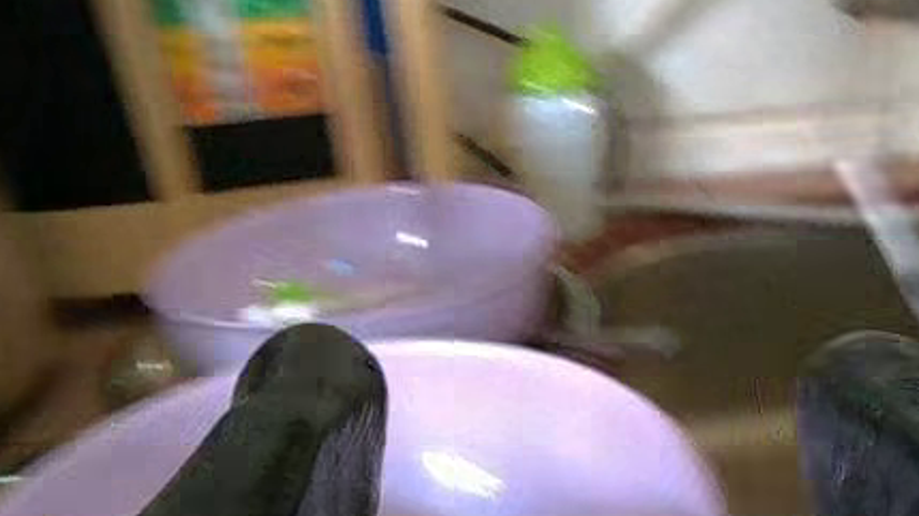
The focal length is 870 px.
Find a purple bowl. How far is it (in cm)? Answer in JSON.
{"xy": [433, 262], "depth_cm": 35.7}
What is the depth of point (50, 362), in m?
0.371
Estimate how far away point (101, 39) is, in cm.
36.6
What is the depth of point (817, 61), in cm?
54.9
